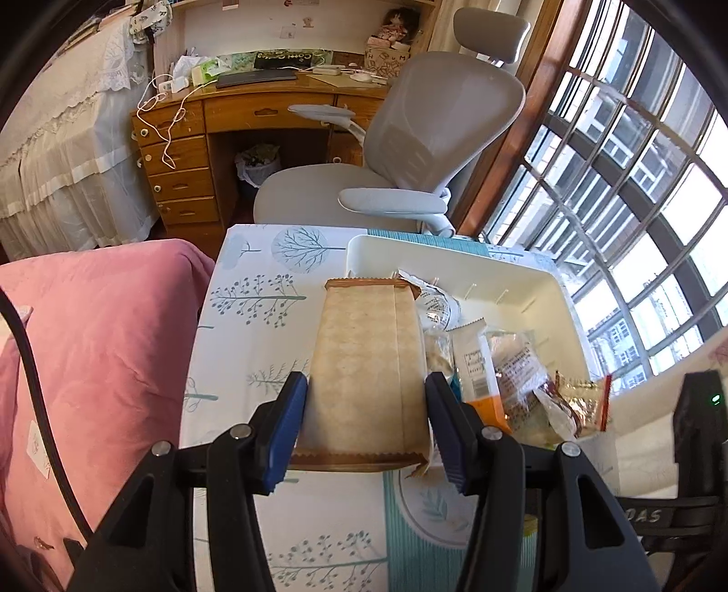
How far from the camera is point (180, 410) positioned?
1.563 ft

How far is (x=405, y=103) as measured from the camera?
0.67 metres

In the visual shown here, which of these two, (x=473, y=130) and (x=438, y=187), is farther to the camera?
(x=438, y=187)

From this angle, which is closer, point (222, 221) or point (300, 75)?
point (300, 75)

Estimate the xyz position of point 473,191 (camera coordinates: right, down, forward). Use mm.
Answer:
(399, -424, 896)

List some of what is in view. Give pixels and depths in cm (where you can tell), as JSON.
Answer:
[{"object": "pink blanket", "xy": [100, 328]}, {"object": "tree-print cloth", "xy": [255, 292], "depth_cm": 35.4}, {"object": "beige paper-look packet", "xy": [369, 374], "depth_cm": 12.1}, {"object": "wooden desk", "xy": [219, 132]}, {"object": "red-edged packet", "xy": [587, 401], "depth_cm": 23.9}, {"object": "barred window", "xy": [637, 191]}]

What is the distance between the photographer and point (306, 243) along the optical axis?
417 millimetres

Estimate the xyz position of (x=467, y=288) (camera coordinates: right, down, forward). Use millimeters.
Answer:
(153, -29, 390)

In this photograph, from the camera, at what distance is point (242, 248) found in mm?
392

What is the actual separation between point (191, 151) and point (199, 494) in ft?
3.79

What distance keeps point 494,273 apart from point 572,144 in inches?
23.45

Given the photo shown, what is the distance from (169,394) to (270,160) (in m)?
1.26

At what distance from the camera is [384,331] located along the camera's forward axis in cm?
13.6

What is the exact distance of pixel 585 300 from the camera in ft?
1.84

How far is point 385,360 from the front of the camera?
125mm

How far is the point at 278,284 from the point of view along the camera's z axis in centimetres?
36.6

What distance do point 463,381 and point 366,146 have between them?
0.86 meters

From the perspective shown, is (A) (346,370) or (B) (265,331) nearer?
(A) (346,370)
